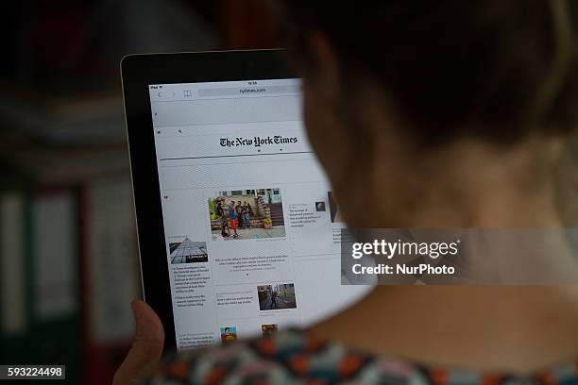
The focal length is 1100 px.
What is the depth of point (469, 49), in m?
0.55
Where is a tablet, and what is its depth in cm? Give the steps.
Pixel: (229, 197)
Opposite edges: (192, 53), (265, 333)
Apparent size = sqrt((265 - 192)^2 + (333 - 53)^2) = 289 px
True size ≈ 20.7 cm
Depth = focal length * true size / apparent size = 1100 * 20.7 / 289 = 78.8 cm
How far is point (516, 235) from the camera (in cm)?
59.6
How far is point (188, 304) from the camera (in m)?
0.78
